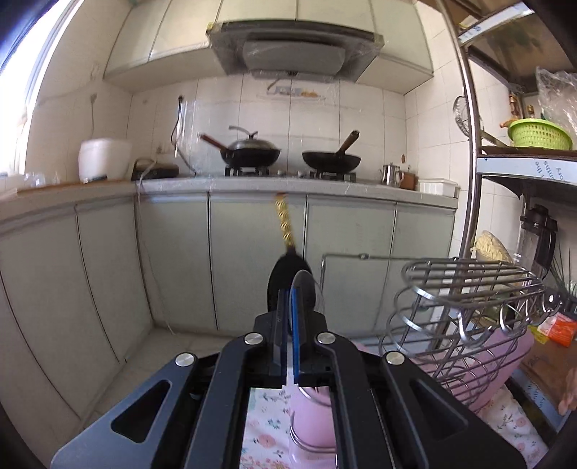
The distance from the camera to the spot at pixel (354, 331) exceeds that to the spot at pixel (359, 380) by 97.6 centimeters.
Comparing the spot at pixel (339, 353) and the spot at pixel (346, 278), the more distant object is the spot at pixel (346, 278).
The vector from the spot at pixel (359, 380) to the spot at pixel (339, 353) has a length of 1.5 centimeters.
